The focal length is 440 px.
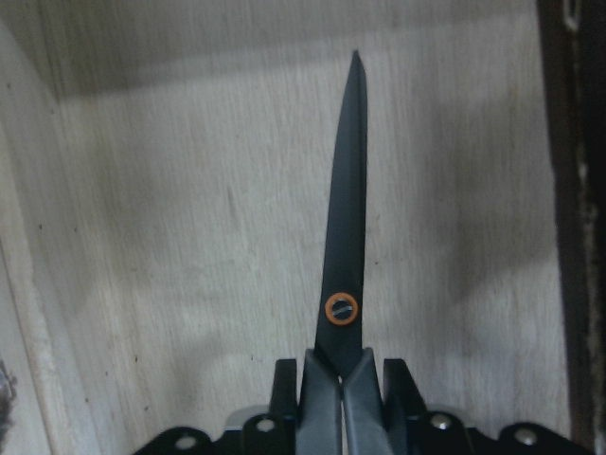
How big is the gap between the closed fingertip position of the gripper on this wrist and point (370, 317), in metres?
0.039

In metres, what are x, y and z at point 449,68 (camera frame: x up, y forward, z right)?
(0.063, 0.173, 0.056)

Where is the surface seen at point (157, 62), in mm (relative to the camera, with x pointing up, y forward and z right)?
(66, 176, -60)

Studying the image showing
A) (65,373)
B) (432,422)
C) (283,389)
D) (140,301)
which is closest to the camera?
(432,422)

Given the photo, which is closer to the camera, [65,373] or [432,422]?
[432,422]

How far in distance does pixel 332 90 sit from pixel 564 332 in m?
0.145

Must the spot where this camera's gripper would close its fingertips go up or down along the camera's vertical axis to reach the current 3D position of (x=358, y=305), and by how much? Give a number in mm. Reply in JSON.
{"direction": "up", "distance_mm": 33}

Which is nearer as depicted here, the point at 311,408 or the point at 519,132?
the point at 311,408

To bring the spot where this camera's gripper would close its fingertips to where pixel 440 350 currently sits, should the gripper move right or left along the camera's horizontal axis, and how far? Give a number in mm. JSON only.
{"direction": "right", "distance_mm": 47}

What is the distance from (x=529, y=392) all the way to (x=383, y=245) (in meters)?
0.096

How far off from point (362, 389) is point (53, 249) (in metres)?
0.124

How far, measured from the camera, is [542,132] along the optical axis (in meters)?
0.177

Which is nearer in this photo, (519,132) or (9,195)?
(9,195)

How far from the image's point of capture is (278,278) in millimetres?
189

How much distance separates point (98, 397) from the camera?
0.604 feet

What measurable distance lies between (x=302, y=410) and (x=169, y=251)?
9.3 centimetres

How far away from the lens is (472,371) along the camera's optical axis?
0.195 m

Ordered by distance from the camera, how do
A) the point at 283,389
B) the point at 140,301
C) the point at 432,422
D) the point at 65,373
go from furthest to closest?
the point at 140,301
the point at 65,373
the point at 283,389
the point at 432,422

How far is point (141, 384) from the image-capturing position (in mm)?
200

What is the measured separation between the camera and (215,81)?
17.7 cm

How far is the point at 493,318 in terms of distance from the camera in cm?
19.0

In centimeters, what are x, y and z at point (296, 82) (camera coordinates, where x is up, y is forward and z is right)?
(5.8, 17.6, -0.4)

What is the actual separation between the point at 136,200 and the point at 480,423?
0.182 metres

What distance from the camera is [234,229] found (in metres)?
0.187

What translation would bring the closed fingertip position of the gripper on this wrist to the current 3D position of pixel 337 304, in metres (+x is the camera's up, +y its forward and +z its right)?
(0.034, -0.022, -0.002)

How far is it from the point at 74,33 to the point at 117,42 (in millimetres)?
18

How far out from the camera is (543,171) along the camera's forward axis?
0.590ft
